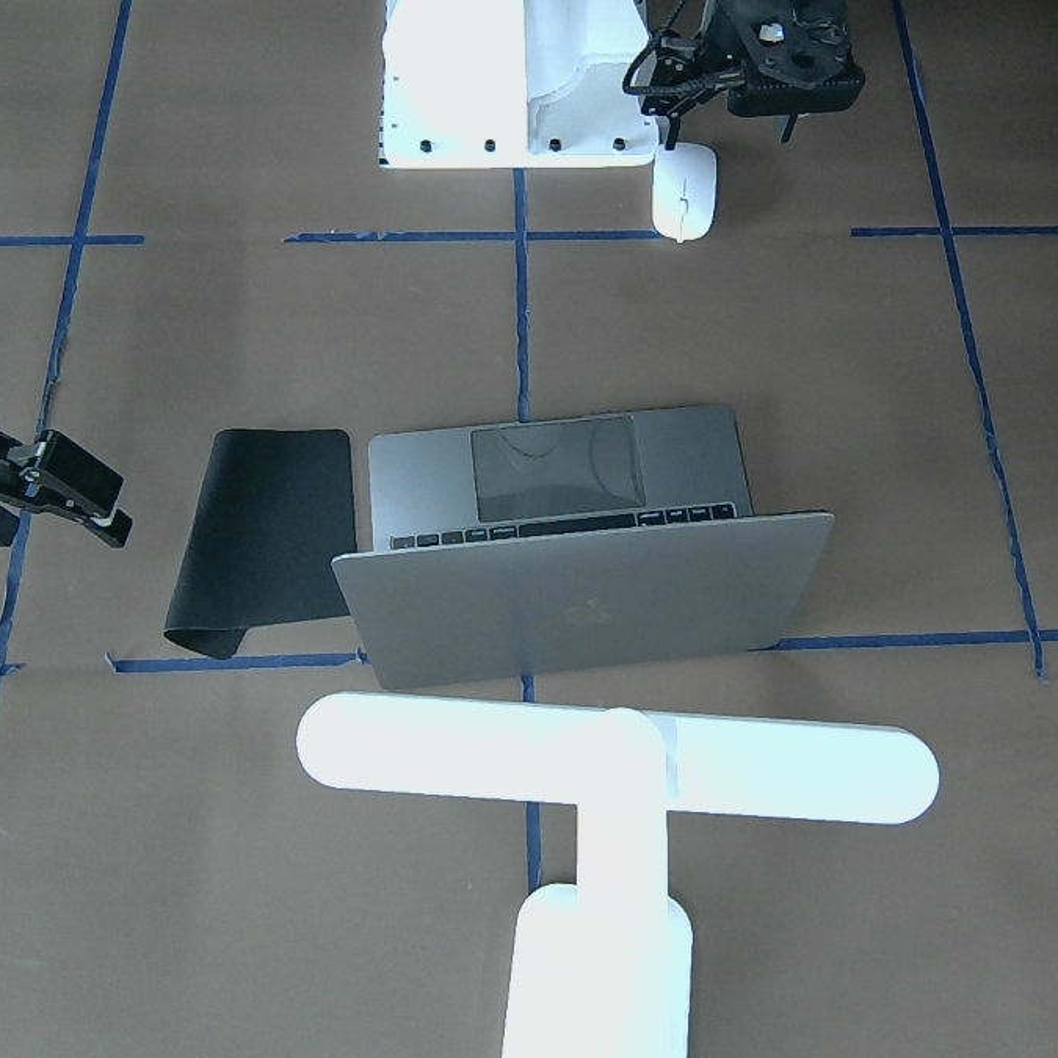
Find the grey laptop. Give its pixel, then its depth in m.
(503, 552), 0.648 m
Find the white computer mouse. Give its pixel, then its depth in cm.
(685, 174), 100.7 cm
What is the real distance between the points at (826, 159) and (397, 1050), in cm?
86.1
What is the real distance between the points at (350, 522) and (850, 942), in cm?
49.2
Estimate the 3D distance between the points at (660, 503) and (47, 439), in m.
0.450
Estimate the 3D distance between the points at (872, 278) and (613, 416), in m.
0.288
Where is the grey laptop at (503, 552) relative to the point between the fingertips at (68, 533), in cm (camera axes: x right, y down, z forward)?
29.8, 1.1, -7.5
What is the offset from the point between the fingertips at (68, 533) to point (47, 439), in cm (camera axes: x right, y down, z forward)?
3.8, -5.5, -10.1
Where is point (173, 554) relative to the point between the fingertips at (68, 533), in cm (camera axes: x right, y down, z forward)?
1.8, 1.7, 13.1
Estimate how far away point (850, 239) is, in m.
1.016
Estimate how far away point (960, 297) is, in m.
0.993
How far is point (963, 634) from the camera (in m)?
0.855
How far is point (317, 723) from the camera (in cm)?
46.2
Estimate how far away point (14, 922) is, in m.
0.745
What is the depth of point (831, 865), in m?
0.780
